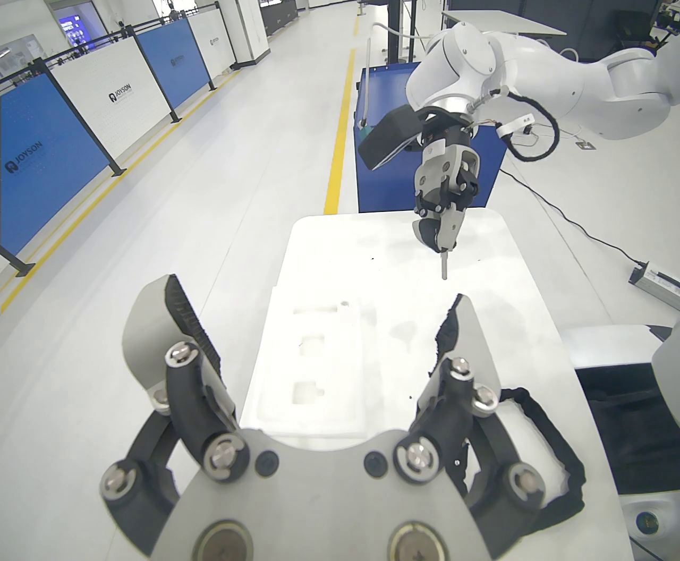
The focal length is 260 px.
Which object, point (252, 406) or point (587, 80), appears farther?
point (252, 406)

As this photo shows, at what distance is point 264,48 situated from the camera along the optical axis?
5064 millimetres

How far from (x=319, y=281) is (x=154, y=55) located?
4.509m

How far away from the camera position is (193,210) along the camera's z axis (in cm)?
204.1

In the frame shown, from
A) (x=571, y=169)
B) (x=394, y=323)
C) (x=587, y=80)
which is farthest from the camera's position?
(x=571, y=169)

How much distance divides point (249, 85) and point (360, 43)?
231.6 cm

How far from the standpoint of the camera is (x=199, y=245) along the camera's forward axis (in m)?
1.757

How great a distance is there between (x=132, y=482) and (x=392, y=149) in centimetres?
29.3

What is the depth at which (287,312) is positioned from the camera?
0.559 m

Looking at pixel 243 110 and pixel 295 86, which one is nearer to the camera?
pixel 243 110

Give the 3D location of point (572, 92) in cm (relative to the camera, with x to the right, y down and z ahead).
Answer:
(31.7, -24.7, 29.1)

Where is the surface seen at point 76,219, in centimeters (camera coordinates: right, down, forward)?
(-240.6, -63.5, 231.5)

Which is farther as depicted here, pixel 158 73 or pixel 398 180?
pixel 158 73

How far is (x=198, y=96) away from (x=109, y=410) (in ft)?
16.574

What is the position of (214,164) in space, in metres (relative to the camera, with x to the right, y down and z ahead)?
(-1.103, -1.206, 2.498)

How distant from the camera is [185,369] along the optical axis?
0.077m

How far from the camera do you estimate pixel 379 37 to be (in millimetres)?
4501

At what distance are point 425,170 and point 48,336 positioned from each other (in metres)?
2.206

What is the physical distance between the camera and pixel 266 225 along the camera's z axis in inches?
70.29

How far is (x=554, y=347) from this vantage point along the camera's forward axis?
455 millimetres

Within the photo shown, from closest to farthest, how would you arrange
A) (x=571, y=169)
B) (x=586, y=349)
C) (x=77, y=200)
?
1. (x=586, y=349)
2. (x=571, y=169)
3. (x=77, y=200)

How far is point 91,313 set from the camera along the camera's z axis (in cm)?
150.4

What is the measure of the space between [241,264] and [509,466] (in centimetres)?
163.5
